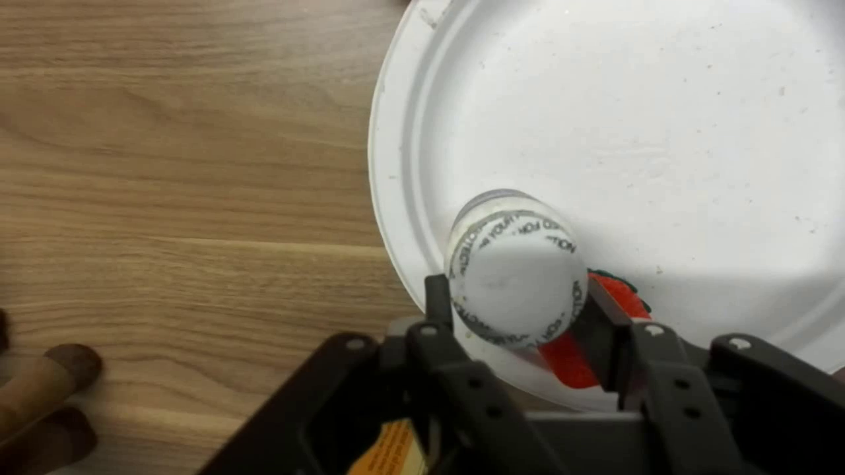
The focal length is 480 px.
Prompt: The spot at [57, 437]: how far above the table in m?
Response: 0.021 meters

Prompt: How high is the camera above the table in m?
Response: 0.220 meters

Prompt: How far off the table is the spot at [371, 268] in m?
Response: 0.000 meters

